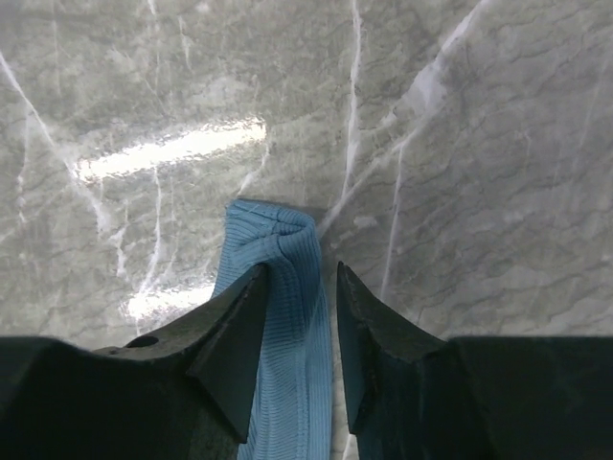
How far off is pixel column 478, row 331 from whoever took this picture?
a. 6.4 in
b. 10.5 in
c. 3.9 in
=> a
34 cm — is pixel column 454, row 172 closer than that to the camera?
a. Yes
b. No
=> a
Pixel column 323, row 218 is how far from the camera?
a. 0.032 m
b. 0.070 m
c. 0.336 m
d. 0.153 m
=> d
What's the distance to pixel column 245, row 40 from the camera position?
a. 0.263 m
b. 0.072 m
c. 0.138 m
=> c
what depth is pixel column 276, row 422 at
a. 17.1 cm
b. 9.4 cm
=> a
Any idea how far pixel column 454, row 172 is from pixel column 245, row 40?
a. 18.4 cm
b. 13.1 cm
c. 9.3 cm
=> c
